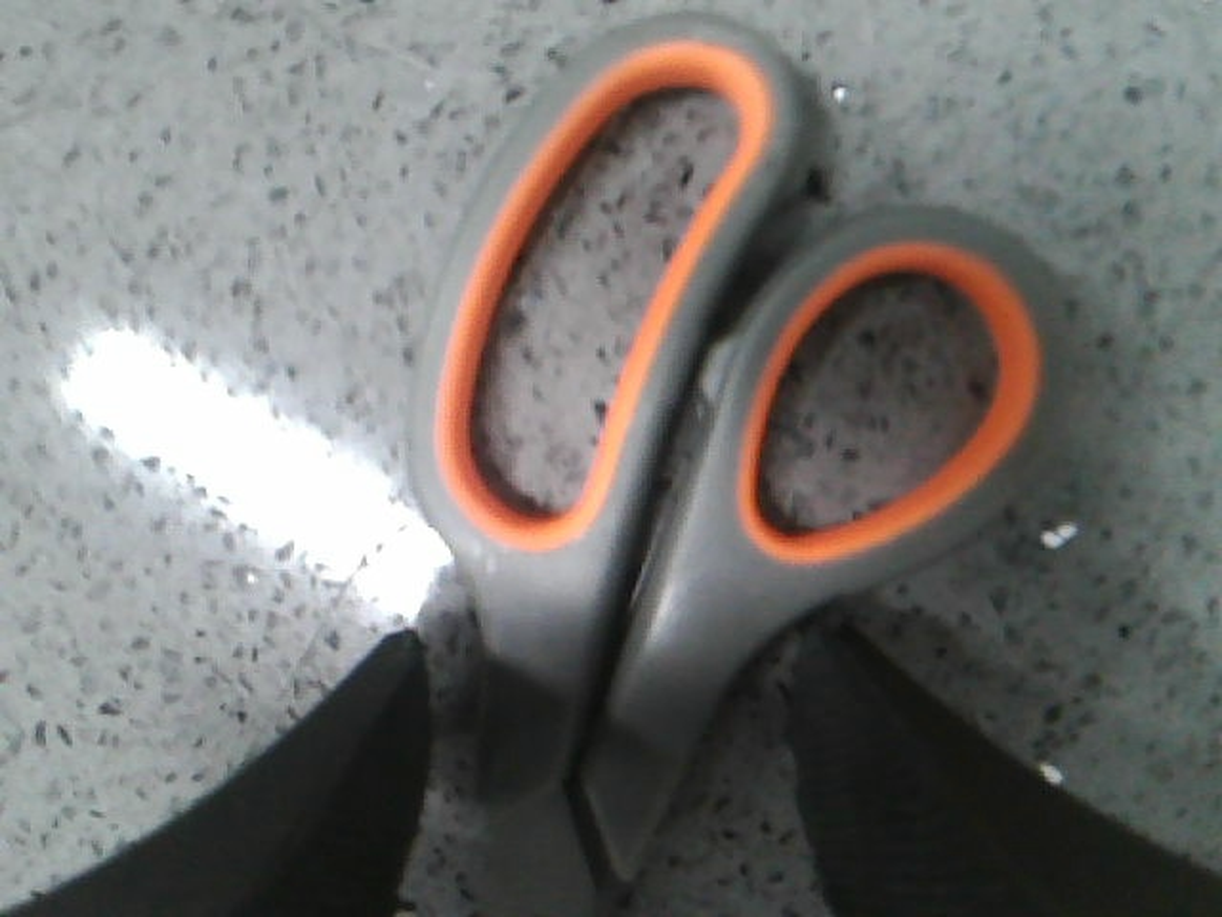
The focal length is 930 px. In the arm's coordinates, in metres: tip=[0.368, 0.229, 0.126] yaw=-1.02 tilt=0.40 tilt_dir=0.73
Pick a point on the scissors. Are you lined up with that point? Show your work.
Scissors: pixel (573, 633)
Going straight down, the gripper lands at: (625, 687)
Gap right in the image: about -0.006 m
Gap up in the image: about 0.007 m
Image right, in the arm's axes = (cos(yaw), sin(yaw)) = (cos(-1.02), sin(-1.02)) = (0.523, -0.852)
Image up, in the arm's axes = (-sin(yaw), cos(yaw)) = (0.852, 0.523)
Move = gap right * image right + gap up * image up = -0.006 * (0.523, -0.852) + 0.007 * (0.852, 0.523) = (0.003, 0.009) m
Target = tip + move = (0.368, 0.229) + (0.003, 0.009) = (0.371, 0.238) m
Distance to move = sqrt(0.003^2 + 0.009^2) = 0.009 m
Lined up (within 0.02 m)? 0.009 < 0.02, so yes
